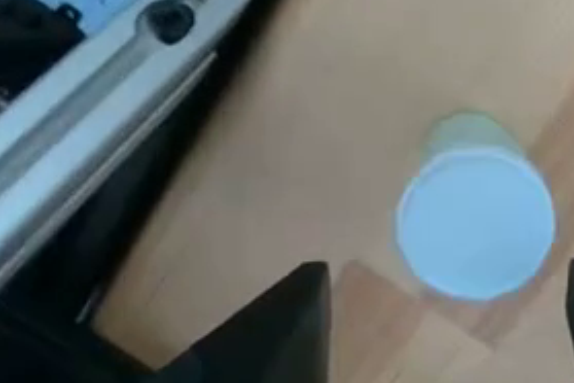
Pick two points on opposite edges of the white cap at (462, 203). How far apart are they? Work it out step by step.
True size ≈ 2.6 cm
Edge pixels: (413, 179), (551, 248)
Size in the image = √((551 − 413)² + (248 − 179)²) = 154 px
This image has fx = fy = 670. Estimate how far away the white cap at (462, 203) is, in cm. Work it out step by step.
Depth = focal length × true size / size in the image = 670 × 2.6 / 154 = 11.3 cm
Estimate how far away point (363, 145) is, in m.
0.179
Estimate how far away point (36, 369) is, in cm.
17.5
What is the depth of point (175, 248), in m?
0.193
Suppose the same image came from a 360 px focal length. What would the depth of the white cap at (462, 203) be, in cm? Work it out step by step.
Depth = focal length × true size / size in the image = 360 × 2.6 / 154 = 6.1 cm
